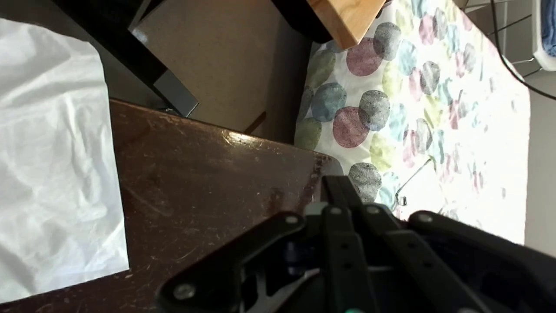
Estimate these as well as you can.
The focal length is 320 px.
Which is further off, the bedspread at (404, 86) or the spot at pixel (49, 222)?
the bedspread at (404, 86)
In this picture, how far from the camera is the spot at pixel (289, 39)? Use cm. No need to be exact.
139 cm
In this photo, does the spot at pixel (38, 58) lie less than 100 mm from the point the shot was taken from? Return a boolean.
false
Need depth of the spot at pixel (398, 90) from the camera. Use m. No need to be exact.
1.16 m
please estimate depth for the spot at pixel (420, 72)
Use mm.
1259 mm
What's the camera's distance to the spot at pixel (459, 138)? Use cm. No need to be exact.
144 cm
